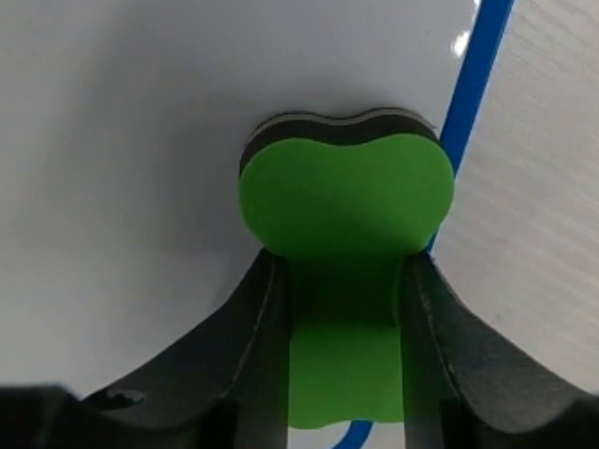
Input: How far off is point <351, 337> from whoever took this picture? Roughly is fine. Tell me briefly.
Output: 15 cm, roughly.
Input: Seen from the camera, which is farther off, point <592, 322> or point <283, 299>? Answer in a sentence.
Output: Point <592, 322> is further.
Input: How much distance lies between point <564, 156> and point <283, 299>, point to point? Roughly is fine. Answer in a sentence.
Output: I get 7 cm.
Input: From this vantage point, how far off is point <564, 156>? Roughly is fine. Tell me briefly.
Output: 15 cm.
